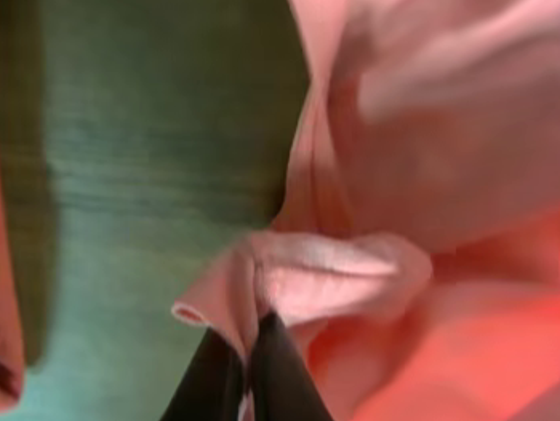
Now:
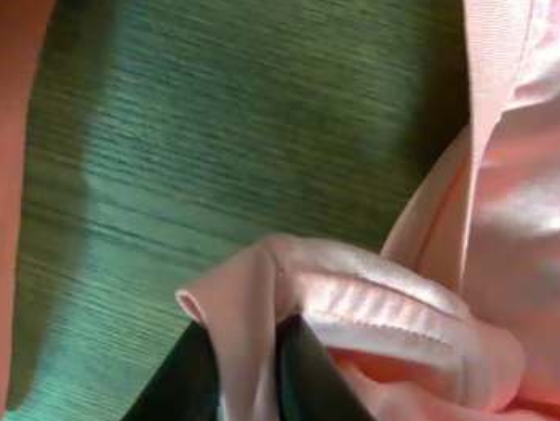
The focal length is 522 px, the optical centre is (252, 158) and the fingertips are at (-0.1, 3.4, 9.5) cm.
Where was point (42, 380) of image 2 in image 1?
[50, 337]
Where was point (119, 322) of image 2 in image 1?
[102, 273]
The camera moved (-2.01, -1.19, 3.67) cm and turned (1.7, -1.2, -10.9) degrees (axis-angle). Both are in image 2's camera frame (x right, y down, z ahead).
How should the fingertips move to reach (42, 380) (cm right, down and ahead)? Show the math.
Same point in image 1: (50, 337)
Lens distortion: small
Corrected for the turn = (50, 337) rotated by (-1.7, 1.2, 10.9) degrees = (29, 312)
Disparity in y = 312 - 380 = -68 px
Pixels from centre = 312 - 158 = 154 px
Depth = (focal length * move down - pixels from centre * move ahead) / disparity = (522 * (-1.19) - 154 * 3.67) / (-68) = (-621.18 - 565.18) / (-68) = -1186.36 / (-68) = 17.4 cm
Right of the camera = (x - centre x) * depth / focal length = (42 - 252) * 17.4 / 522 = -7.0 cm
Down from the camera = (y - centre y) * depth / focal length = (380 - 158) * 17.4 / 522 = 7.4 cm
From the fingertips = (right, down, depth) - fingertips = (-7.0, 7.4, 17.4) - (-0.1, 3.4, 9.5) = (-6.9, 4.0, 7.9) cm
Between the fingers? no
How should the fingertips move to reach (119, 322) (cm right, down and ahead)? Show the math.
Same point in image 1: (102, 273)
Lens distortion: small
Corrected for the turn = (102, 273) rotated by (-1.7, 1.2, 10.9) degrees = (92, 259)
Disparity in y = 259 - 322 = -63 px
Pixels from centre = 259 - 158 = 101 px
Depth = (focal length * move down - pixels from centre * move ahead) / disparity = (522 * (-1.19) - 101 * 3.67) / (-63) = (-621.18 - 370.67) / (-63) = -991.85 / (-63) = 15.7 cm
Right of the camera = (x - centre x) * depth / focal length = (119 - 252) * 15.7 / 522 = -4.0 cm
Down from the camera = (y - centre y) * depth / focal length = (322 - 158) * 15.7 / 522 = 4.9 cm
From the fingertips = (right, down, depth) - fingertips = (-4.0, 4.9, 15.7) - (-0.1, 3.4, 9.5) = (-3.9, 1.5, 6.2) cm
Between the fingers? no
